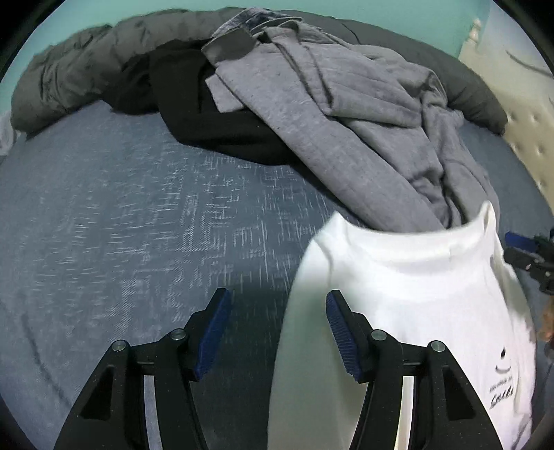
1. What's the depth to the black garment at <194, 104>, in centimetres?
19.1 cm from the camera.
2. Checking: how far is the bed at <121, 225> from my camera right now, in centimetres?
14.6 cm.
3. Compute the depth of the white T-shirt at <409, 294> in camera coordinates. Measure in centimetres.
That's 13.7 cm.
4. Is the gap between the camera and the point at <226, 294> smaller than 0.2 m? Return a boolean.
true
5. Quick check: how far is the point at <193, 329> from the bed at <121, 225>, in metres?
The distance is about 0.126 m.
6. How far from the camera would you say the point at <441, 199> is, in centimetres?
Its depth is about 17.0 cm.
